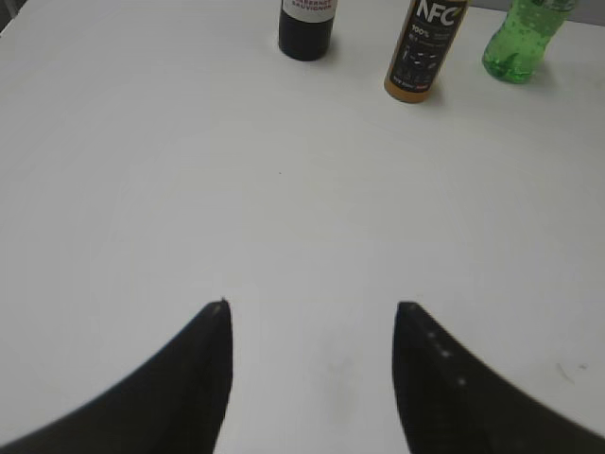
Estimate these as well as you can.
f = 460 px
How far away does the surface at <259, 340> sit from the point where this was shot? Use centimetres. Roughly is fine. 34 cm.
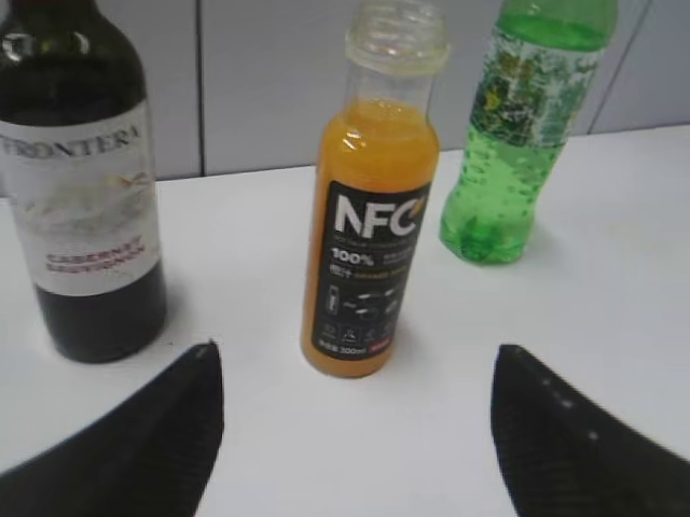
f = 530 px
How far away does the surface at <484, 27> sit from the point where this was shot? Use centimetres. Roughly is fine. 45 cm.
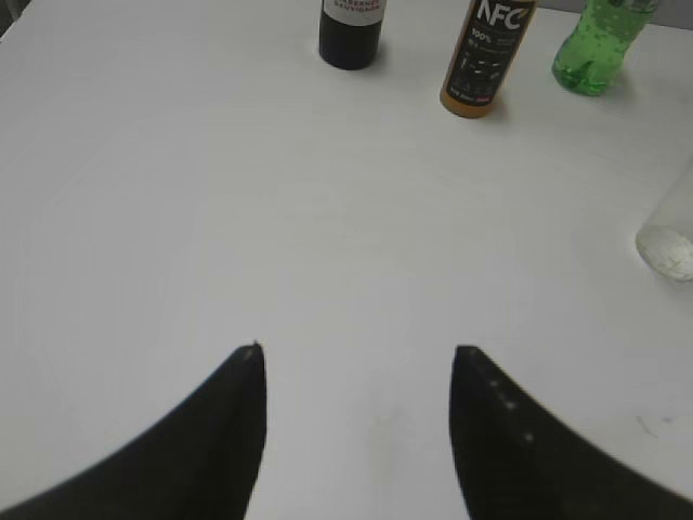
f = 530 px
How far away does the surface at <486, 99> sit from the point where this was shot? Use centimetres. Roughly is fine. 50 cm.
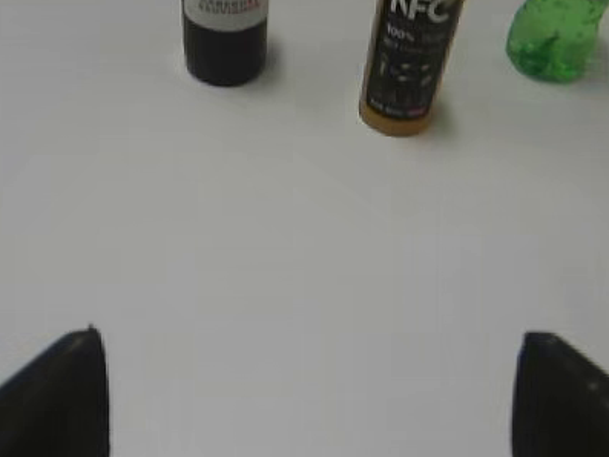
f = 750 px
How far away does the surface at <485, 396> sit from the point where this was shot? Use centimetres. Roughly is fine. 40 cm.
